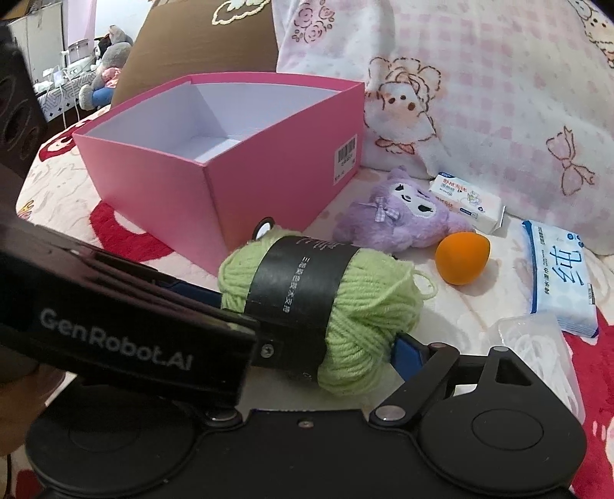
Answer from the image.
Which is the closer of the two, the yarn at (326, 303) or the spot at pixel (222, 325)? It looks like the spot at pixel (222, 325) is nearer.
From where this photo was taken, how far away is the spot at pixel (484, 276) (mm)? Maybe 209 millimeters.
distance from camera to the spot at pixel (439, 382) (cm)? Depth: 6.8 centimeters.
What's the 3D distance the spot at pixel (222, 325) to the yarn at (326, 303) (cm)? Approximately 6.7 centimeters.
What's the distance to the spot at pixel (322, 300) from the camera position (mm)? 123 millimeters.
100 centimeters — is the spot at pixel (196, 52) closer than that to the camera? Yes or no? Yes
